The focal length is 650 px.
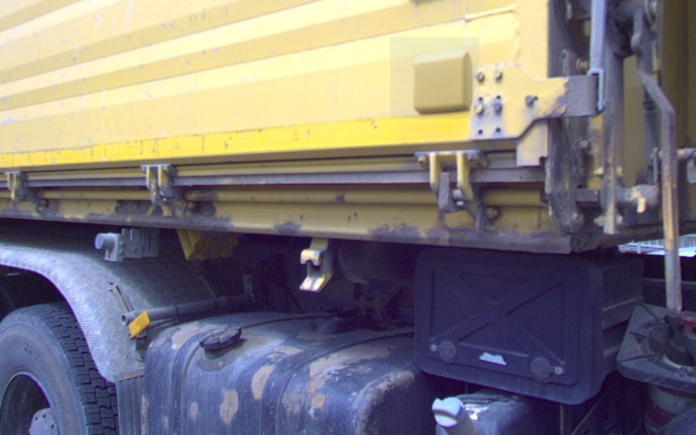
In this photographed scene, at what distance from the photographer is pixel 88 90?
173 cm

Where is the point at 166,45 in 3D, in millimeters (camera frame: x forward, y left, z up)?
(1600, 452, 414)

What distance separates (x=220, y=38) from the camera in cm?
188

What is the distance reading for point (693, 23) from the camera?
46.8 inches

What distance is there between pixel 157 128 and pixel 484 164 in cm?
105

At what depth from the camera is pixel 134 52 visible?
1587mm

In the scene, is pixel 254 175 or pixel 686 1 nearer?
pixel 686 1

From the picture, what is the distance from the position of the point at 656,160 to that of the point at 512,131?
9.0 inches

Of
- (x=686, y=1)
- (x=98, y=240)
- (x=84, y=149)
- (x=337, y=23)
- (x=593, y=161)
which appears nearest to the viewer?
(x=593, y=161)

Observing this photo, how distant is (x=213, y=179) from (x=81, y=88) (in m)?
0.49

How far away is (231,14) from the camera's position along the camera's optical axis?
1.84m

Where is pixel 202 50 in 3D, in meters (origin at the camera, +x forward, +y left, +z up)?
(1.87, 0.42, 0.47)

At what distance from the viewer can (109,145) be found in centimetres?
209

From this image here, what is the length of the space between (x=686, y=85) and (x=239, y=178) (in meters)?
0.96

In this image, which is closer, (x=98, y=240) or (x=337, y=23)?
(x=337, y=23)

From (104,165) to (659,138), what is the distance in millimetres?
1852

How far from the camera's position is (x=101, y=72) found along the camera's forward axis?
1.69 m

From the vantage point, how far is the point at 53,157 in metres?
2.34

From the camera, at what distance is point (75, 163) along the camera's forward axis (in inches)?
93.4

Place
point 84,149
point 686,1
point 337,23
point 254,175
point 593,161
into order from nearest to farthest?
1. point 593,161
2. point 686,1
3. point 254,175
4. point 337,23
5. point 84,149

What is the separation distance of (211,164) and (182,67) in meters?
0.47

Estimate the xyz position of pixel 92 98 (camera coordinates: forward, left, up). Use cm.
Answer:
(174, 69, 31)

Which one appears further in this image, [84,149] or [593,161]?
[84,149]
